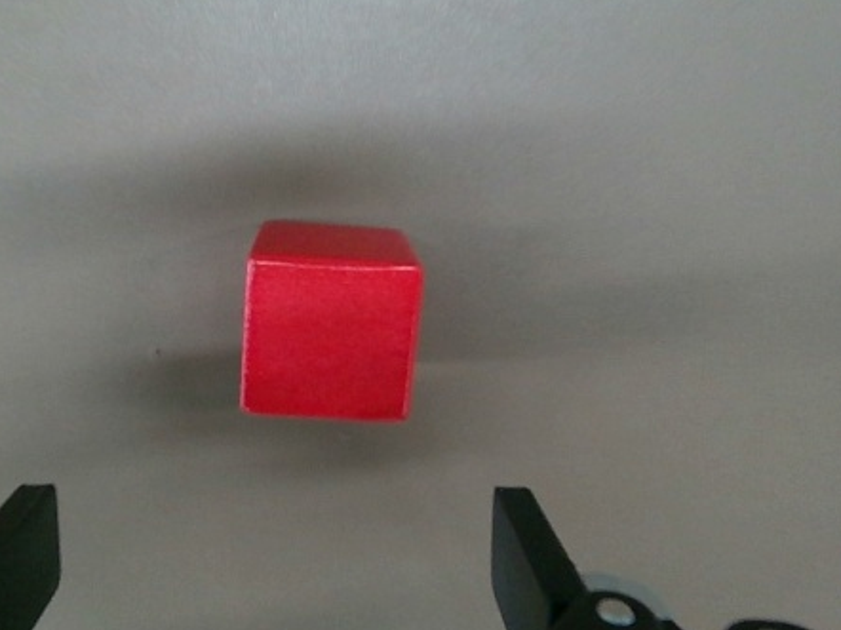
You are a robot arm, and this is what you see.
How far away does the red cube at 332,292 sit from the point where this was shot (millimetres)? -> 212 millimeters from the camera.
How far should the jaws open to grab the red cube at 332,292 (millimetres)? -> Somewhere near 51 millimeters.
